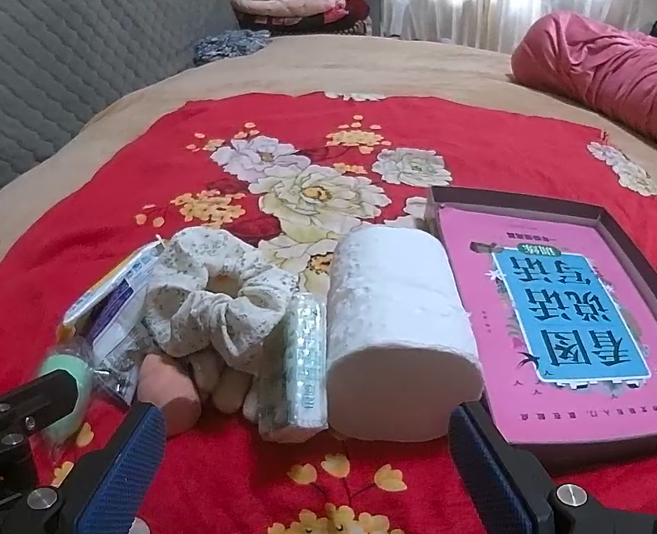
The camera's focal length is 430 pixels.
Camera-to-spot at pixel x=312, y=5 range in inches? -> 67.7
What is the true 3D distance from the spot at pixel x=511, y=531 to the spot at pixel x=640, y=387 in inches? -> 11.0
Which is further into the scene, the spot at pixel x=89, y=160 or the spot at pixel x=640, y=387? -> spot at pixel x=89, y=160
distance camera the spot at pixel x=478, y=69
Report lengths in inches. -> 48.1
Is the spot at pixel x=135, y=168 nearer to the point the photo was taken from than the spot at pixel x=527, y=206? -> No.
